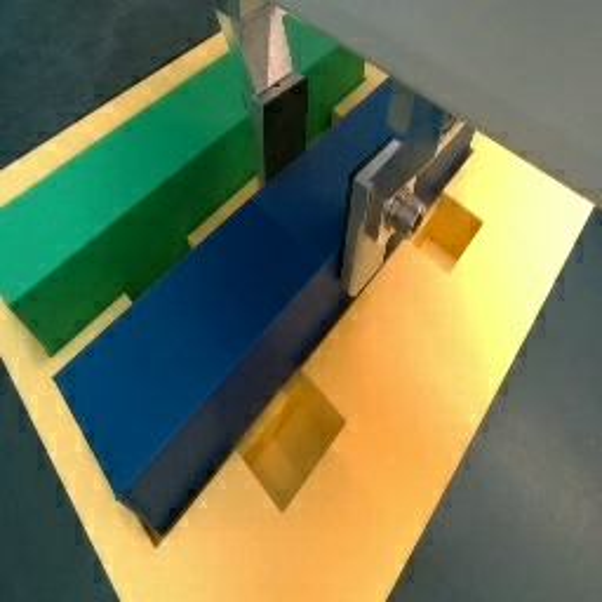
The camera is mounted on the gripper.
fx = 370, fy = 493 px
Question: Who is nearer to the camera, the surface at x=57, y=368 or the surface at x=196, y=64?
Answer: the surface at x=57, y=368

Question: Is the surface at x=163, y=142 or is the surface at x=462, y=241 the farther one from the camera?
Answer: the surface at x=462, y=241

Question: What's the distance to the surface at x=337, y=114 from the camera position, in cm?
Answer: 20.9cm

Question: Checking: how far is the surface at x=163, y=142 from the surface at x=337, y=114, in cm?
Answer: 10.0cm

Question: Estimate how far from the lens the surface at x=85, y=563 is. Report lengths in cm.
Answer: 15.7cm

